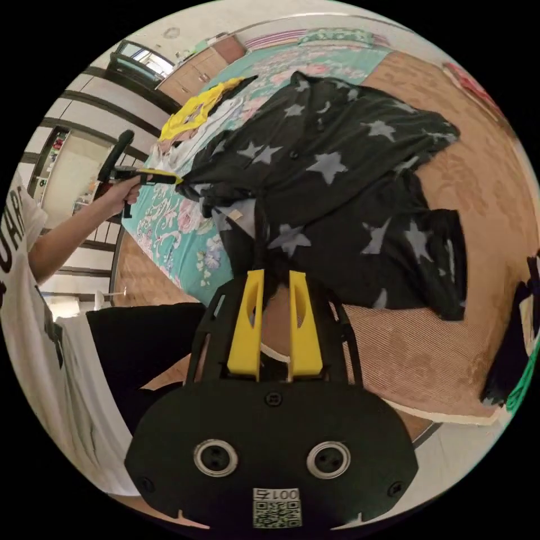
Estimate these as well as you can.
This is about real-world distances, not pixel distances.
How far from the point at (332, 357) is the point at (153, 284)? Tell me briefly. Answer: Around 67.7 inches.
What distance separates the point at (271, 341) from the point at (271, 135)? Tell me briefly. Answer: 16.9 inches
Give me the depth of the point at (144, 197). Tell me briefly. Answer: Somewhere near 20.6 inches.
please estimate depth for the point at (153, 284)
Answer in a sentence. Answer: The depth is 51.4 inches.
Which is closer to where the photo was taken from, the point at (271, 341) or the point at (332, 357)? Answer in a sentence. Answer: The closer one is the point at (332, 357).
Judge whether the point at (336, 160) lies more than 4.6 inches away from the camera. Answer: Yes.
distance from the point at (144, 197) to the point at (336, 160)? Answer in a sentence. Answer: It comes to 29.8 inches.
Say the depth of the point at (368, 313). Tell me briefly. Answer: Maybe 8.0 inches.
